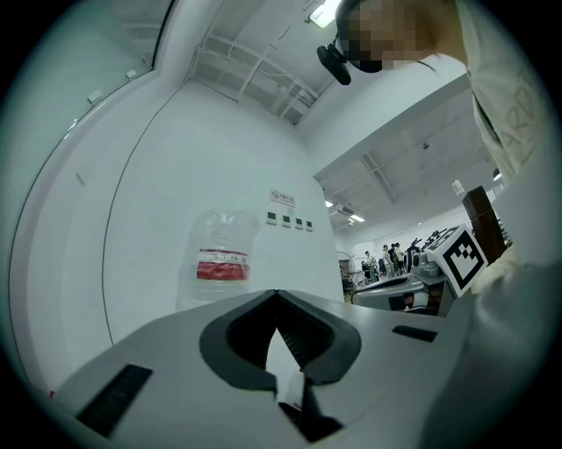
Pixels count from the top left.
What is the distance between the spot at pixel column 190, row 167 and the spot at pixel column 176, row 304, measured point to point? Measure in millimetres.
Estimated: 776 millimeters.

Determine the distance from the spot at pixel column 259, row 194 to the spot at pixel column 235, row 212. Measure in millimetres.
~512 millimeters

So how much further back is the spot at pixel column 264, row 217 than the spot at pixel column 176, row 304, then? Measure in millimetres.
Something like 503 millimeters.

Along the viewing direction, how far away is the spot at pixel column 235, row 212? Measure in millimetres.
Estimated at 529 millimeters.

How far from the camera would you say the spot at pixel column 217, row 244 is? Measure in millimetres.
445 millimeters.

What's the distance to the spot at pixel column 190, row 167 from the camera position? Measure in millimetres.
Maybe 714 millimeters.

